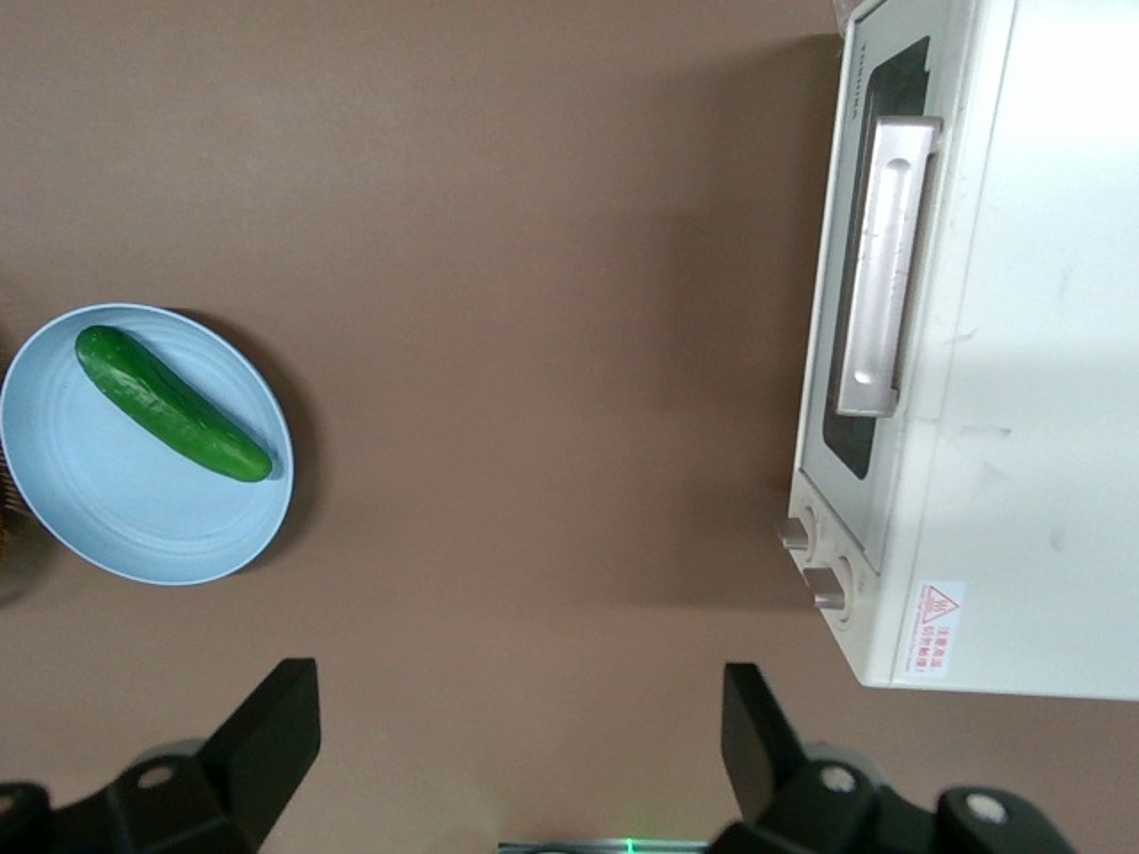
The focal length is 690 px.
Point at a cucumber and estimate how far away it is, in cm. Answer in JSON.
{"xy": [120, 365], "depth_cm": 49.9}
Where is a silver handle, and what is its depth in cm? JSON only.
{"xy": [903, 141], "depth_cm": 29.6}
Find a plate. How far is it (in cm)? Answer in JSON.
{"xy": [136, 507], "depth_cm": 56.2}
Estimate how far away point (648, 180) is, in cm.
48.5
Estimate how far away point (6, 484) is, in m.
0.560
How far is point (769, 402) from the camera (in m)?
0.524
